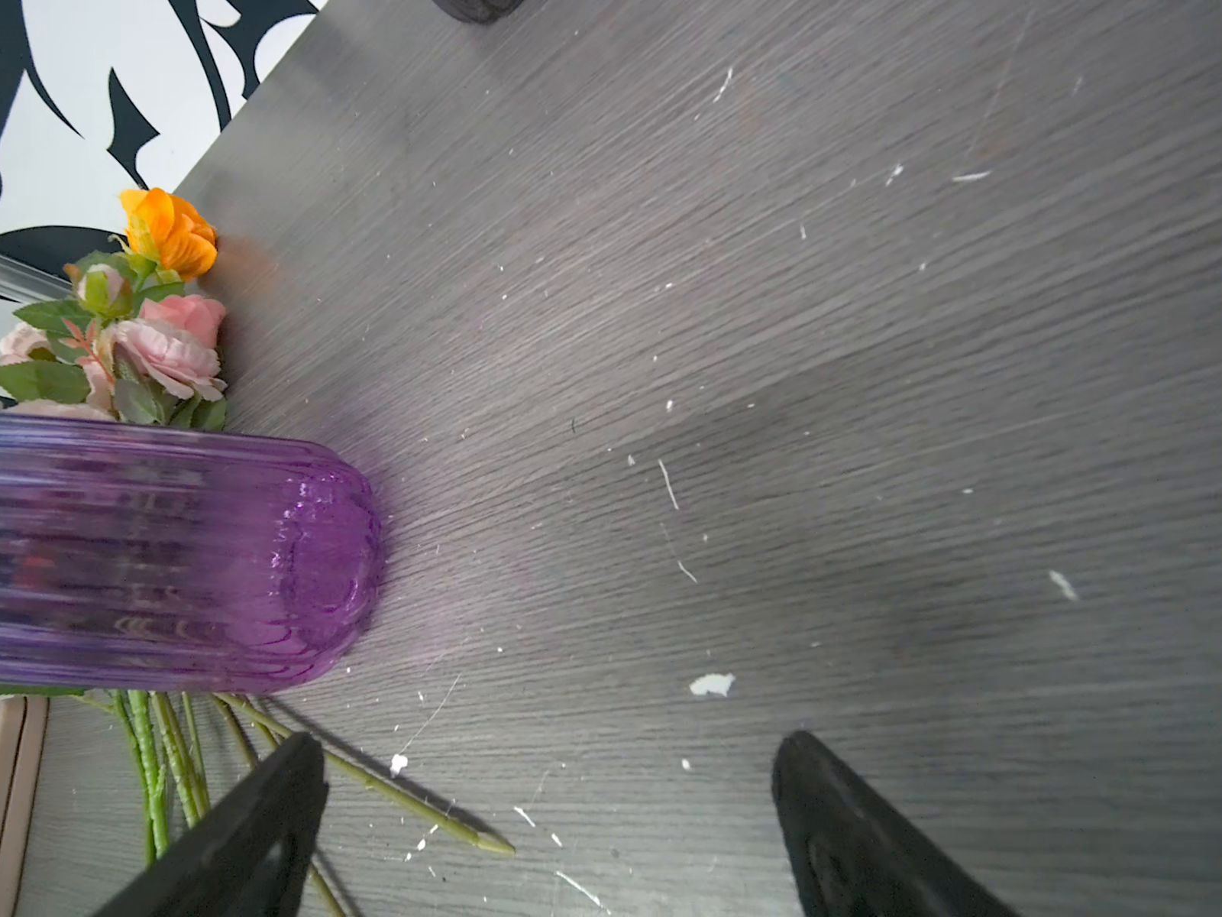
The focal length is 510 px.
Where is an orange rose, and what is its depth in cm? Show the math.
Pixel: (169, 234)
Edges: (149, 258), (184, 200)
Apparent size = sqrt((184 - 149)**2 + (258 - 200)**2) = 68 px
Actual size ~ 5.4 cm
Depth = focal length * actual size / apparent size = 510 * 5.4 / 68 = 40.5 cm
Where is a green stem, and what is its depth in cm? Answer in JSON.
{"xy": [486, 842], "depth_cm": 17.8}
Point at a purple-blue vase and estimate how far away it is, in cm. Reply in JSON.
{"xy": [68, 552], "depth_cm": 16.9}
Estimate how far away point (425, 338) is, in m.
0.25
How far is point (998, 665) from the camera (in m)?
0.11
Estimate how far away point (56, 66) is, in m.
0.46
